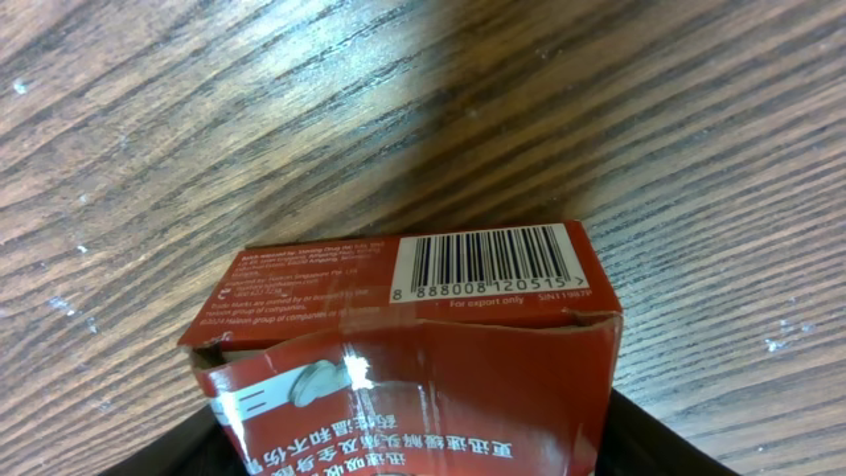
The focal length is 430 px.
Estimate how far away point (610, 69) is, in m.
0.070
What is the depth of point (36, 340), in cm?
11.0
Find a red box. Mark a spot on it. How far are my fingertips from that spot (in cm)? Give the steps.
Where the fingertips would meet: pixel (418, 393), depth: about 9.5 cm
Red box: pixel (403, 355), depth: about 6.3 cm
Ahead = object depth - fingertip depth = 6.3 - 9.5 = -3.2 cm
Right of the fingertips: about -0.2 cm
Down from the fingertips: about -1.7 cm
Distance = sqrt(ahead^2 + right^2 + down^2) = sqrt((-3.2)^2 + (-0.2)^2 + (-1.7)^2) = 3.6 cm
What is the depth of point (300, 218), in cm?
8.8
